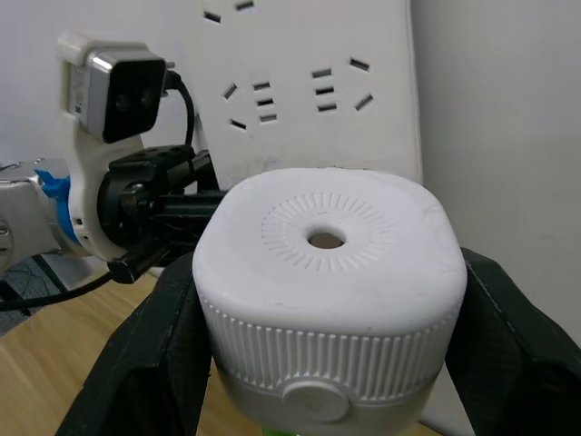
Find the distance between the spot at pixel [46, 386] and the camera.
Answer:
42.2 cm
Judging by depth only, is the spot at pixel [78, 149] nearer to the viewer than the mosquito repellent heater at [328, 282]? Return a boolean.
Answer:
false
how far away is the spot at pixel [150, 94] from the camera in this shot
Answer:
15.9 cm
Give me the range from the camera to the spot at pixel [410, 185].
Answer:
9.5 cm
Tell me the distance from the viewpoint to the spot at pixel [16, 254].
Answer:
19.8 cm
